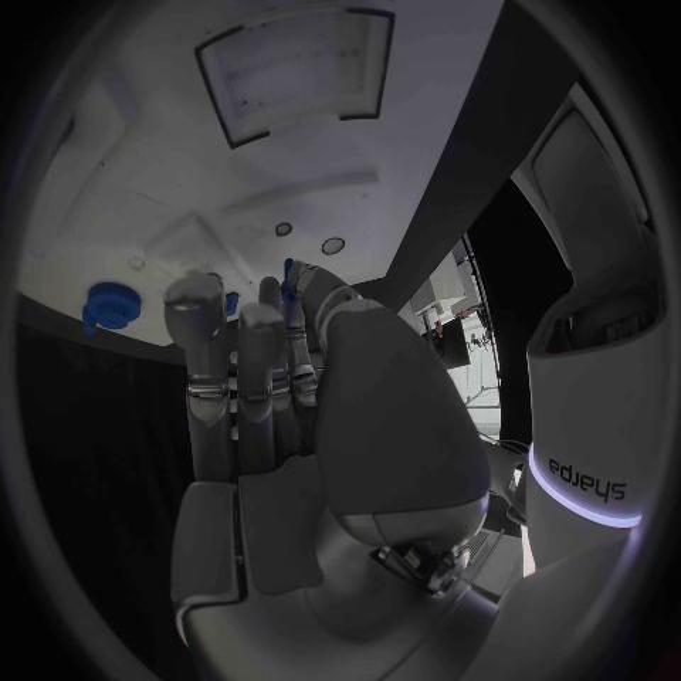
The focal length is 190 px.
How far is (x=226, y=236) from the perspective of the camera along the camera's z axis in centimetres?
12.0

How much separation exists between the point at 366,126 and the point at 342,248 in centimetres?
10.1

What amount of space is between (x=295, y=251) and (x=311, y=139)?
0.283 ft

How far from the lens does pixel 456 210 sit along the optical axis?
161 millimetres

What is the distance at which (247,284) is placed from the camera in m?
0.187

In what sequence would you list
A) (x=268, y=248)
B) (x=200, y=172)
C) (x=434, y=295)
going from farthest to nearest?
(x=434, y=295)
(x=268, y=248)
(x=200, y=172)

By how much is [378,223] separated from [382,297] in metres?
0.207

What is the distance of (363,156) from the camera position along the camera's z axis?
3.81 inches

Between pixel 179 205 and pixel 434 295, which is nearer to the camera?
pixel 179 205

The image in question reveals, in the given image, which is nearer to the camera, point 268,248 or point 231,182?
point 231,182

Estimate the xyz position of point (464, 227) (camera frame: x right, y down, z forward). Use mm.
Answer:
(161, -112, 193)

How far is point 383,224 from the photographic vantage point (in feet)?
0.528

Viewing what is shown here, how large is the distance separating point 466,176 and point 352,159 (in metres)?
0.106

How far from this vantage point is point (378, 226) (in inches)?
6.30

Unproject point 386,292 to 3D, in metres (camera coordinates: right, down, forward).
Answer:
(0.092, -0.068, 0.339)

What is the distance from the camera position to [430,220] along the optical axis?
0.170 meters

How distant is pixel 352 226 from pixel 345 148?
61 mm

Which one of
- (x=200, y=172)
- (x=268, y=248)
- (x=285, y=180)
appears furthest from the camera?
(x=268, y=248)

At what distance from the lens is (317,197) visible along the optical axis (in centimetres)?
11.3

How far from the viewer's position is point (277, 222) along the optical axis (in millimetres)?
123

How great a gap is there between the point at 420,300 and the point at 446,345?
0.420 metres

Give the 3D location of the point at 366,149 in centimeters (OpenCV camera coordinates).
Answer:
(1.8, -9.1, 9.2)

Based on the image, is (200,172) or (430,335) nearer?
(200,172)
